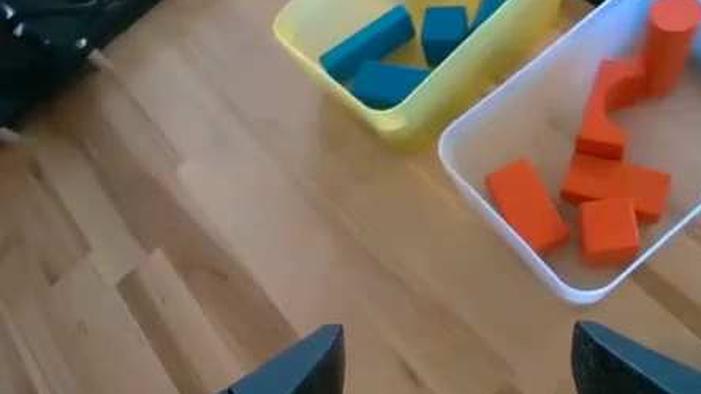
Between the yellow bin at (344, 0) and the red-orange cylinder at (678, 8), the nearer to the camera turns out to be the red-orange cylinder.
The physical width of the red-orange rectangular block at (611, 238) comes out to 0.030 metres.
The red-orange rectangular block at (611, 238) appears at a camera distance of 0.291 metres.
